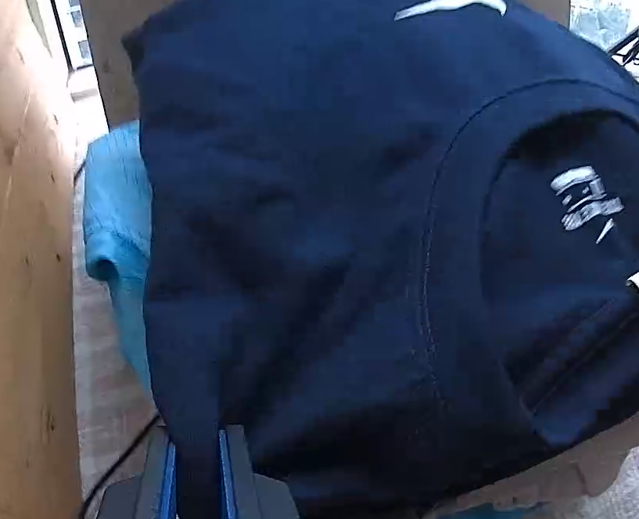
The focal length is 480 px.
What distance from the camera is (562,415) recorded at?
0.416 feet

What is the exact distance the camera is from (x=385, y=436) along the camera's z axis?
12.1 cm

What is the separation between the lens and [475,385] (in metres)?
0.121

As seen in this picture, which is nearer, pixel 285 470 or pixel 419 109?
pixel 285 470

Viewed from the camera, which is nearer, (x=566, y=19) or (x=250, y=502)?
(x=250, y=502)

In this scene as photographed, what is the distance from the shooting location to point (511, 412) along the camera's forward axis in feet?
0.389

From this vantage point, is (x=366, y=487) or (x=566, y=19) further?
(x=566, y=19)

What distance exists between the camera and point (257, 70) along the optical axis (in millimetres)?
165

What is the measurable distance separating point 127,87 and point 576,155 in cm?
35.0

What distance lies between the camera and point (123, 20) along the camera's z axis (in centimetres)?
33.9

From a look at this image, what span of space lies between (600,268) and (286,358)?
108 millimetres

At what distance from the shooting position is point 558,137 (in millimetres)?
155

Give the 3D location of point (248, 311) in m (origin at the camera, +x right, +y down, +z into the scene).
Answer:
(-0.020, 0.015, 0.133)

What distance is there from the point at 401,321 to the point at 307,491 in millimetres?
51

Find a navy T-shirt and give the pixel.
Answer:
(324, 214)

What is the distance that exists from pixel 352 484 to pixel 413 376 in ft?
0.109

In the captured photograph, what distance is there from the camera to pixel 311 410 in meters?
0.121

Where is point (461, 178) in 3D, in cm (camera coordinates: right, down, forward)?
(4.5, -2.5, 14.5)
